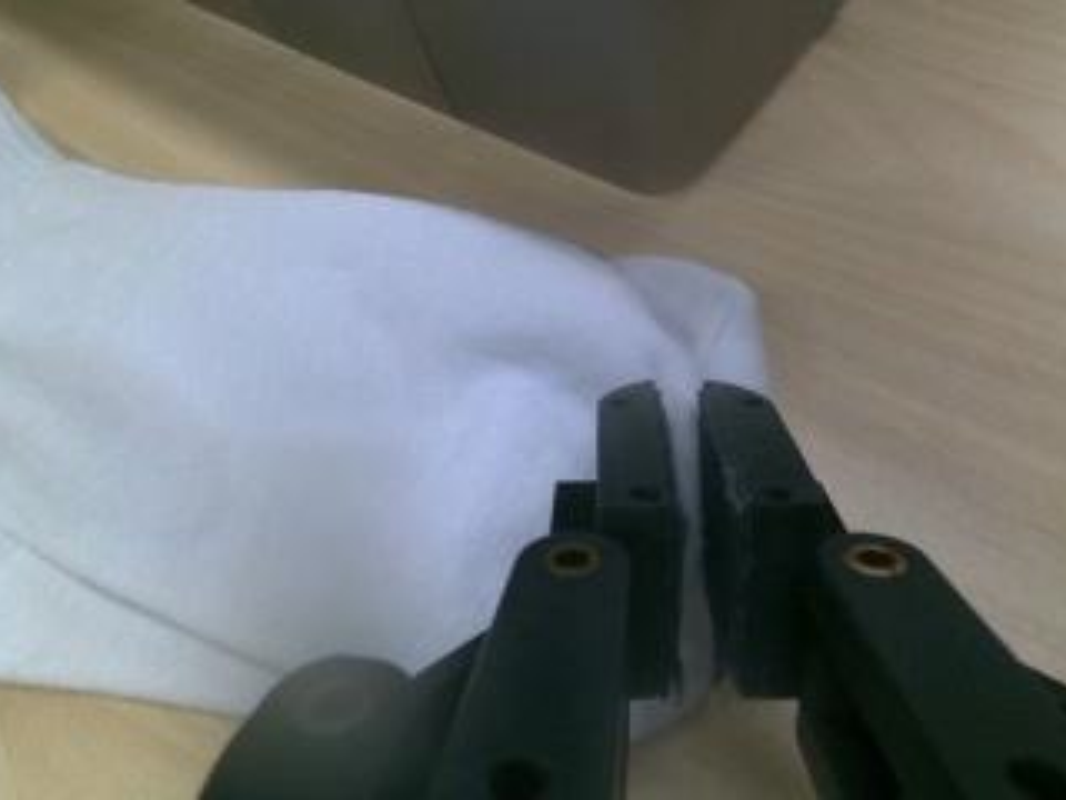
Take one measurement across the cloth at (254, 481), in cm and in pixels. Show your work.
Physical size ≈ 9.0 cm
Edge pixels: (187, 706), (341, 195)
Apparent size = √((341 − 187)² + (706 − 195)²) = 534 px
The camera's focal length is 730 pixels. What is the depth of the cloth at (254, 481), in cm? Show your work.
Distance from the camera = focal length × physical size ÷ apparent size = 730 × 9.0 ÷ 534 = 12.3 cm
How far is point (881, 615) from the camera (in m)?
0.061
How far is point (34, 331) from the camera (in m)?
0.136
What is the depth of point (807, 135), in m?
0.150
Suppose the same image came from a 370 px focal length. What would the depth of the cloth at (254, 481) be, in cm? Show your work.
Distance from the camera = focal length × physical size ÷ apparent size = 370 × 9.0 ÷ 534 = 6.2 cm
